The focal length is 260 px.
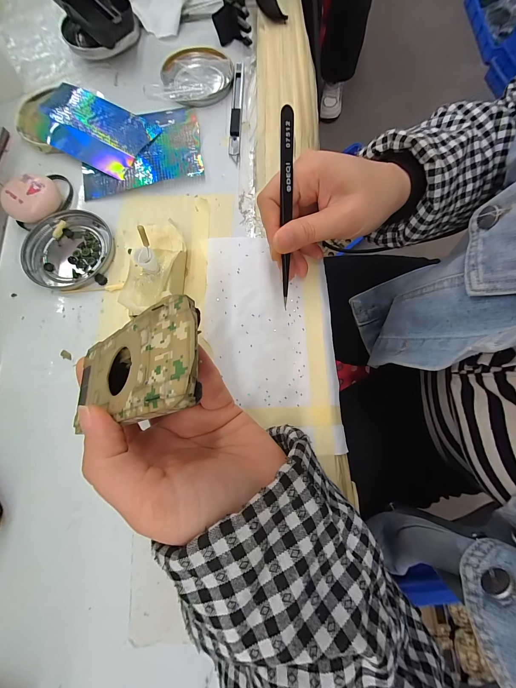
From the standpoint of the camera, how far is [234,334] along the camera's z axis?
22.2 centimetres

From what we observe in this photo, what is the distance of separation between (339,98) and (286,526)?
176.4 centimetres

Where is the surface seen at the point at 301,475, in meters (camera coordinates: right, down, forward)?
(0.019, 0.059, 0.117)

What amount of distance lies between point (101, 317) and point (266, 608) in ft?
0.747

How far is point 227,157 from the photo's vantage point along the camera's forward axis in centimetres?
27.0

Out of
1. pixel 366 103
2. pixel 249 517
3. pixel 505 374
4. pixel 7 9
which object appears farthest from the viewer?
pixel 366 103

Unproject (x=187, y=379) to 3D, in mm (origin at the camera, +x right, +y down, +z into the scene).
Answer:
(-26, 13, 98)

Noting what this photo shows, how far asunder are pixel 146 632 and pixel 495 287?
0.337 m

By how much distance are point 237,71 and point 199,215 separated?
19.3cm

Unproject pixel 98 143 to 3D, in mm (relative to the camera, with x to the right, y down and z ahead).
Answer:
(-163, -205, 267)

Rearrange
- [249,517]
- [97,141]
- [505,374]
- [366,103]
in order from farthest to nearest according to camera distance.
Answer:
[366,103], [97,141], [505,374], [249,517]

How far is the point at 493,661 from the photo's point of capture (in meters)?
0.137

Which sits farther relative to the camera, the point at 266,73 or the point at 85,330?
the point at 266,73

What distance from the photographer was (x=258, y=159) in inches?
10.51

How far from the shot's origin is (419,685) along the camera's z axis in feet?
0.404

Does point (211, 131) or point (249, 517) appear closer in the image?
point (249, 517)

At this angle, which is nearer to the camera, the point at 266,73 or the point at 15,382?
the point at 15,382

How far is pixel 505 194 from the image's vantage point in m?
0.189

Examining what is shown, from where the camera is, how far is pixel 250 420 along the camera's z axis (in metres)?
0.166

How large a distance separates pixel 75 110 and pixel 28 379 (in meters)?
0.280

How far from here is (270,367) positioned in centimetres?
21.5

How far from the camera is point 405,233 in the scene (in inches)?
9.24

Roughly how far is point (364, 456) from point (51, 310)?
46.6 centimetres
